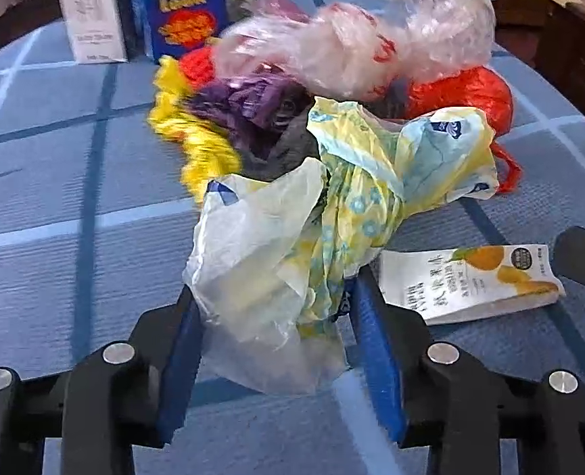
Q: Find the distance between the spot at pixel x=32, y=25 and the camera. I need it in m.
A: It's roughly 1.641 m from the lens.
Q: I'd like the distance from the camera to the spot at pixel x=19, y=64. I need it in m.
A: It's about 0.312 m away.
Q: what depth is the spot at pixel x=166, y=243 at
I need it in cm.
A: 20.4 cm, roughly.
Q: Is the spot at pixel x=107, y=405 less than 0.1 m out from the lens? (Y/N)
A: Y
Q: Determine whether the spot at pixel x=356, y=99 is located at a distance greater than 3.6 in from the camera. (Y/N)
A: Y
